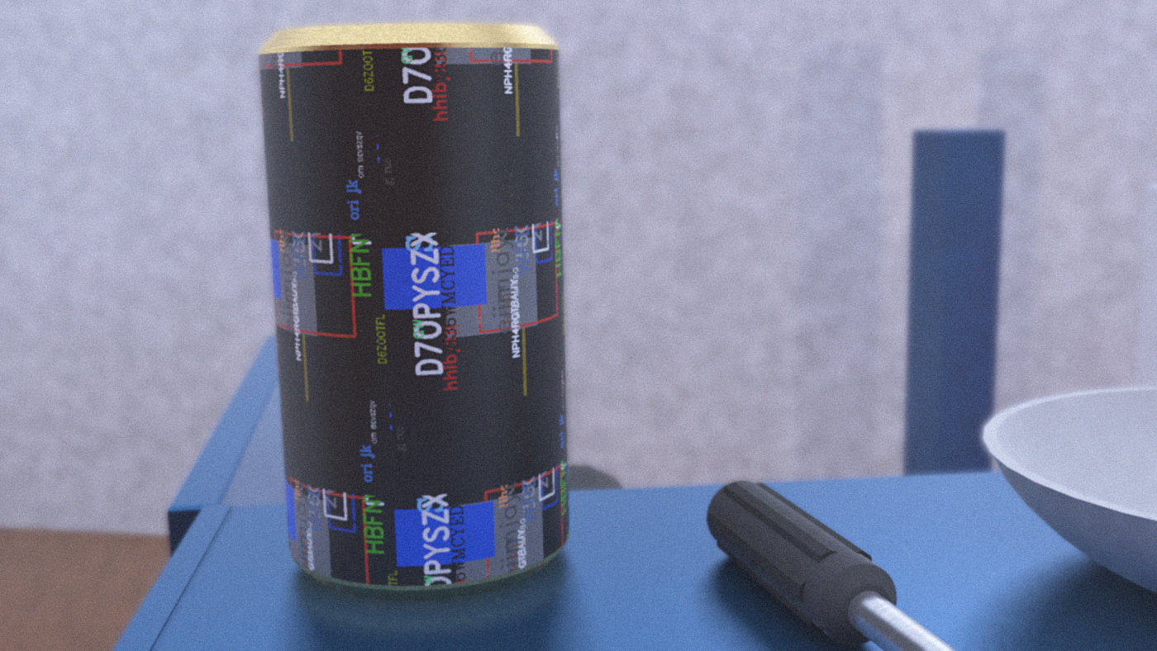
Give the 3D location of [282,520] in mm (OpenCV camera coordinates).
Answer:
(-77, 51, 330)

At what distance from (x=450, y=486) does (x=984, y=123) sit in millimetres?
3570

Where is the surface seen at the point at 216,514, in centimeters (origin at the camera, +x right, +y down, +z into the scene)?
(-9.5, 5.0, 33.5)

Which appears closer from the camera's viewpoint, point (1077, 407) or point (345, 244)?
point (345, 244)

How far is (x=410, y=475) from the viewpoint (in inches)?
10.50

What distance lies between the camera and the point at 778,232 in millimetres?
3747

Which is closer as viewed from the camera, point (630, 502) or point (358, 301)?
point (358, 301)

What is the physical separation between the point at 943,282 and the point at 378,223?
245.5cm

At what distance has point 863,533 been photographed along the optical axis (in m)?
0.312

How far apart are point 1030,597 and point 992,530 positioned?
0.042 meters

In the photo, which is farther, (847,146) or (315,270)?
(847,146)

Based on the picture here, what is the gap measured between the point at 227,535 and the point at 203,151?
392.0 centimetres

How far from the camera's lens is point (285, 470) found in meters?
0.290

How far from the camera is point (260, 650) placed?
0.253 m

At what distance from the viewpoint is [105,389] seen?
13.948 feet

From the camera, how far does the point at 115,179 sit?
4107 millimetres

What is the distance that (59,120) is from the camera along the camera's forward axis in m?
4.105
